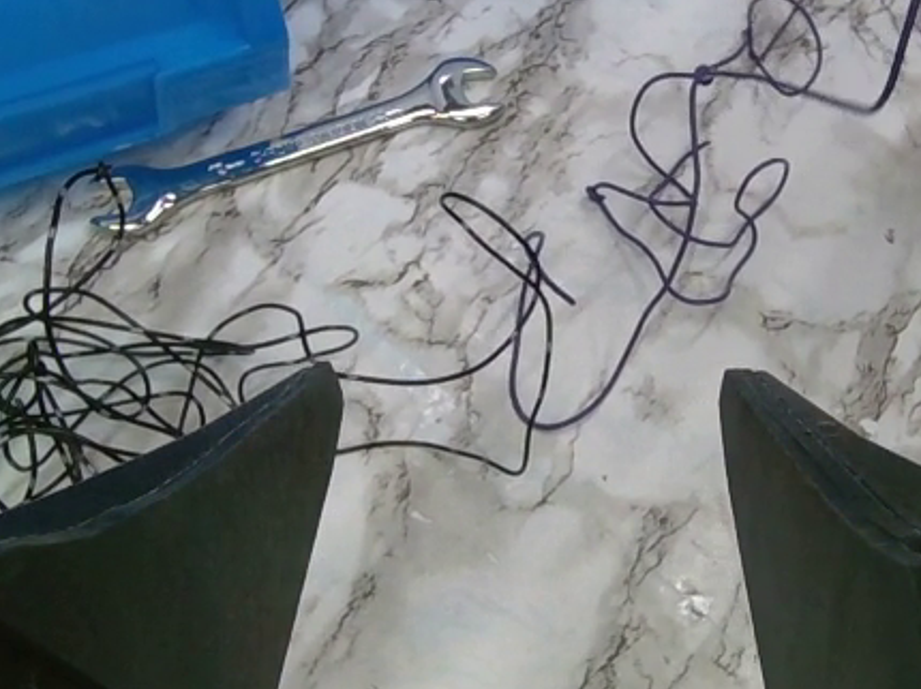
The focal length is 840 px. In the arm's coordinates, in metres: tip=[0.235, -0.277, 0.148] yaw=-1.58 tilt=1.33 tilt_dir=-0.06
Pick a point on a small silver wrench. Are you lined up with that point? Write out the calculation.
Small silver wrench: pixel (440, 101)
Spot straight below the gripper: (464, 522)
Error right in the image: about -0.018 m
Error up in the image: about 0.152 m
Image right, in the arm's axes = (cos(yaw), sin(yaw)) = (cos(-1.58), sin(-1.58)) = (-0.009, -1.000)
Image up, in the arm's axes = (-sin(yaw), cos(yaw)) = (1.000, -0.009)
Move = error right * image right + error up * image up = -0.018 * (-0.009, -1.000) + 0.152 * (1.000, -0.009) = (0.152, 0.017) m
Goal = tip + move = (0.235, -0.277) + (0.152, 0.017) = (0.387, -0.260) m
Distance to move = sqrt(0.152^2 + 0.017^2) = 0.153 m
Lined up (within 0.02 m)? 0.153 >= 0.02, so no
